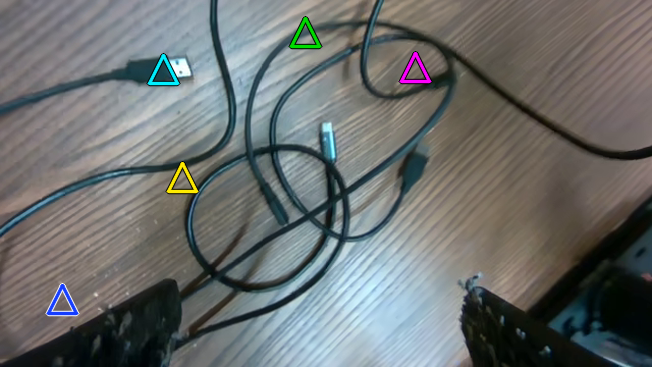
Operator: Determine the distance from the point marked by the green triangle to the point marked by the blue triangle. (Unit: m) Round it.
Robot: about 0.26 m
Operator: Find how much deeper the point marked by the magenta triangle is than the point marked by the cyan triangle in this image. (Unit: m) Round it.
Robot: about 0.06 m
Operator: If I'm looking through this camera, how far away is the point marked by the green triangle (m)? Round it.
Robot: about 0.25 m
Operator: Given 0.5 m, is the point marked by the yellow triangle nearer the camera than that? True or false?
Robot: true
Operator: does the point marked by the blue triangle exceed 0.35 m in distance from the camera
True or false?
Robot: false
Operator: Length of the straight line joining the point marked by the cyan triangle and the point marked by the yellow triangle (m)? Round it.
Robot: about 0.07 m
